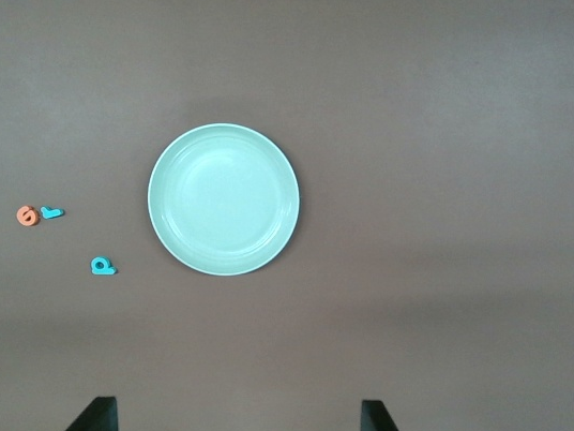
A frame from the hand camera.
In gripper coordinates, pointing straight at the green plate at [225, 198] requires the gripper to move up.
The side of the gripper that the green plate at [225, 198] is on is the left.
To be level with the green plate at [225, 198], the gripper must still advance 412 mm.
